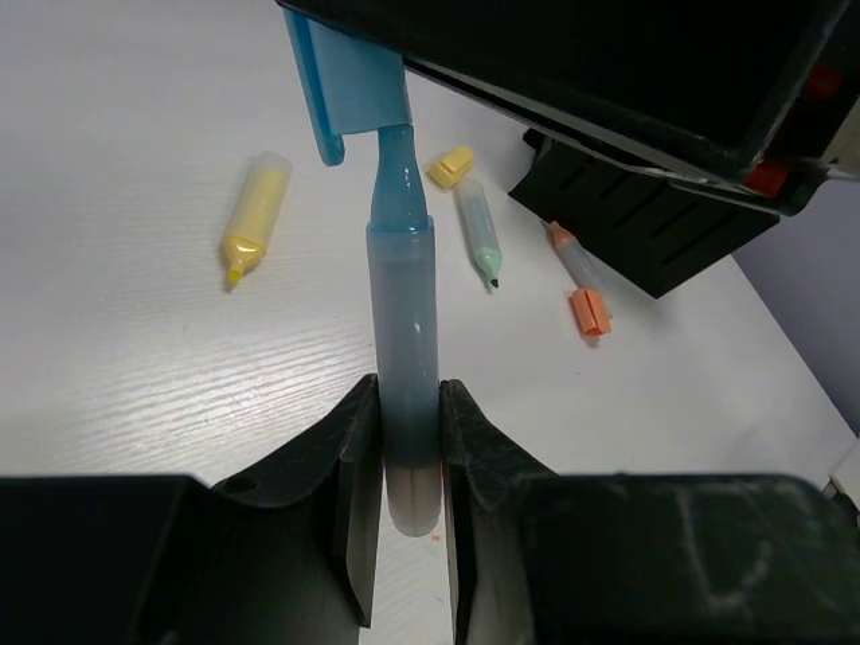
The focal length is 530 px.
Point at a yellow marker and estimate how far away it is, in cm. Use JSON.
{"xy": [255, 215], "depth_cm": 30.4}
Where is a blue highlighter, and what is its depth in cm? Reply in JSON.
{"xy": [354, 79], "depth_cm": 9.2}
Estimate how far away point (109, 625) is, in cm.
2.9
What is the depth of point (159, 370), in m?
0.247
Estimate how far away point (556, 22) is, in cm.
7.4
